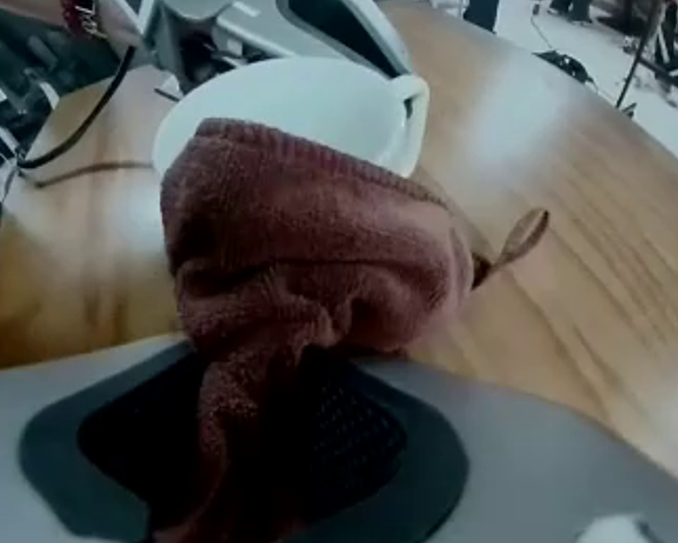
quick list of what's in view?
cloth with a hanging loop, pale round container with a handle, wooden table, gripper parts, cables
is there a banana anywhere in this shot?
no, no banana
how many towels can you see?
There's one towel.
Which one is deeper in the image, the mug at 297,108 or the dark red cloth at 297,247?
mug
depth of pixel 436,156
[inches] A rough figure will do. Leave out the unit.
9
Quick one: depth of pixel 278,316 (inches)? A rough figure will do. Leave out the unit.
4
Let me know the depth of pixel 64,87. [inches] A rough figure will do. Leave out the unit.
21
